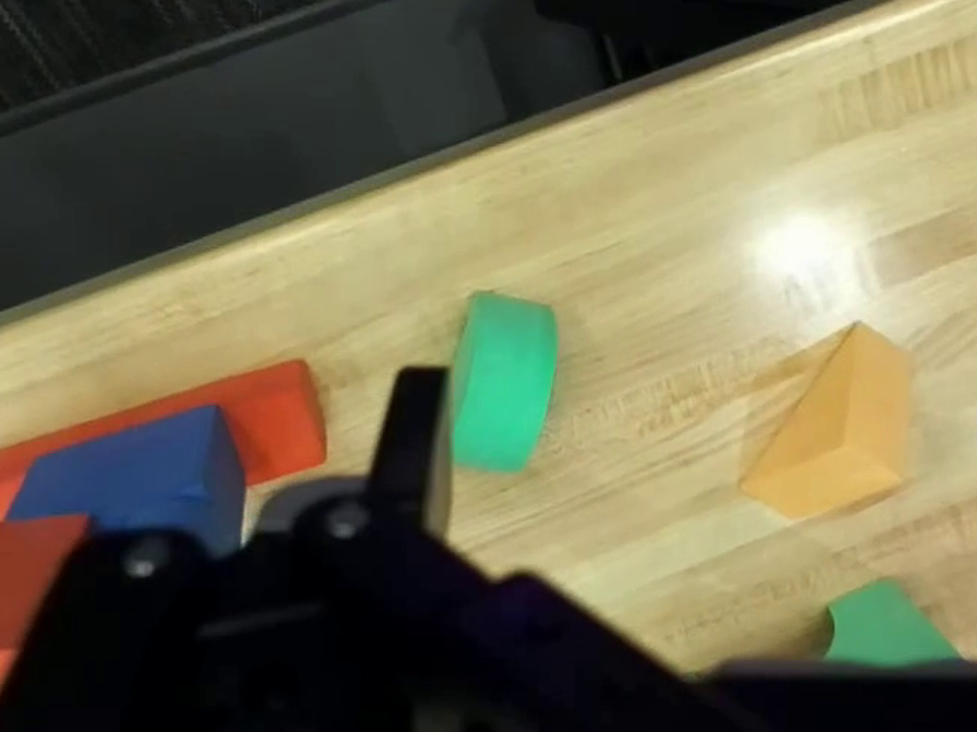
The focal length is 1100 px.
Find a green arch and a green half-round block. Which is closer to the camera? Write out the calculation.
Green arch: pixel (884, 624), depth ≈ 55.0 cm
Green half-round block: pixel (507, 386), depth ≈ 47.0 cm
Comparison: 47.0 < 55.0
Closer: green half-round block
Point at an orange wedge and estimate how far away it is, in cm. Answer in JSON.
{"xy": [847, 433], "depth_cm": 49.5}
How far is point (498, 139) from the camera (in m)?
0.492
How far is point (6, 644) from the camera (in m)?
0.292
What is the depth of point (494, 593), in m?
0.094
